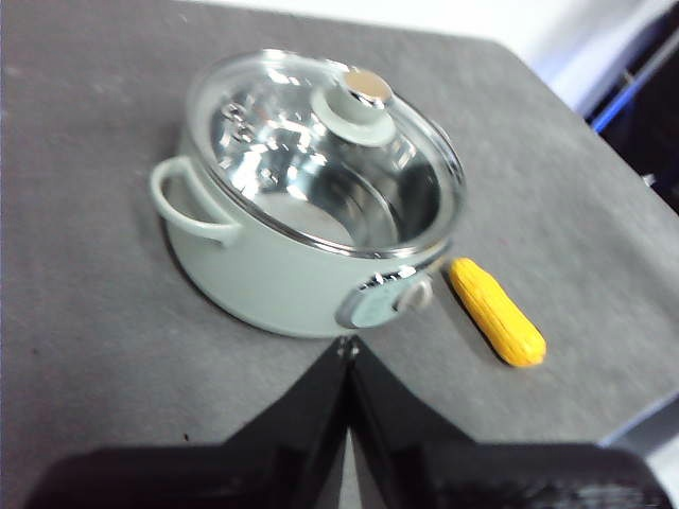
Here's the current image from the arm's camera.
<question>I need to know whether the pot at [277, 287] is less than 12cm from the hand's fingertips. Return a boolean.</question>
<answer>false</answer>
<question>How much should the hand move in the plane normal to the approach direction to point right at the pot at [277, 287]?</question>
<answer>5.1cm left; 7.3cm down</answer>
